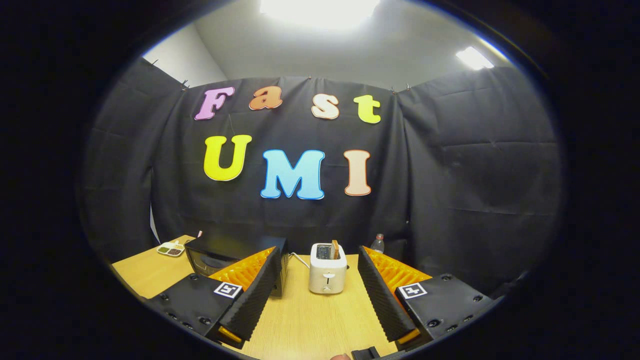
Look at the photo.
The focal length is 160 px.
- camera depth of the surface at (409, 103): 0.82 meters
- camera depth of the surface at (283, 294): 0.39 meters
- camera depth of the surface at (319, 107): 0.92 meters
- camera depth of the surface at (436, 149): 0.67 meters
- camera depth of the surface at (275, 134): 0.87 meters
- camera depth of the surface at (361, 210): 0.90 meters
